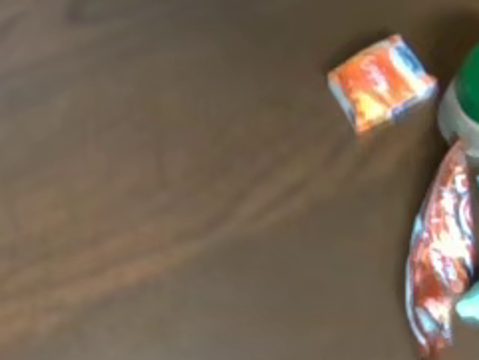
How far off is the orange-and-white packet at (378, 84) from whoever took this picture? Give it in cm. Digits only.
51.5
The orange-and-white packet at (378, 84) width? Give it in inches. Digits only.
2.7
